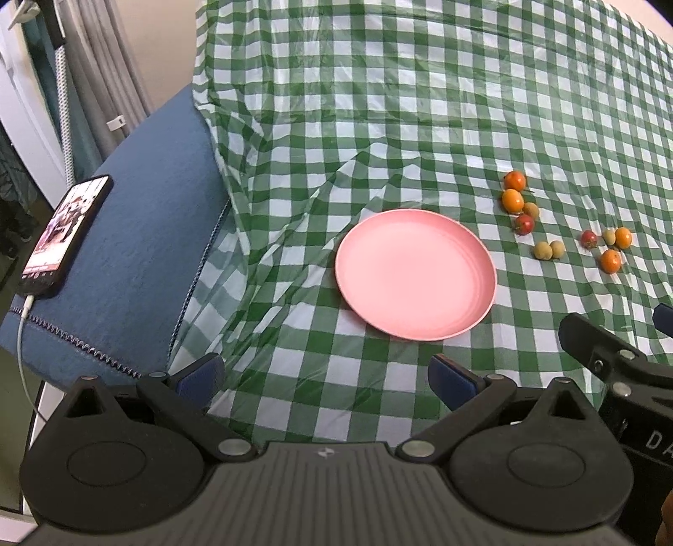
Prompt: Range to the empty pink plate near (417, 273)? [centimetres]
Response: 37.7

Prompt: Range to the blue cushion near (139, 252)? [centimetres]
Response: 26.4

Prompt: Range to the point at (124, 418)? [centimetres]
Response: 6.0

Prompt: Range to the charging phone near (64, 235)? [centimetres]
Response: 22.3

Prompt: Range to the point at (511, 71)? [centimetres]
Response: 45.0

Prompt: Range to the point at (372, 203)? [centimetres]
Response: 45.0

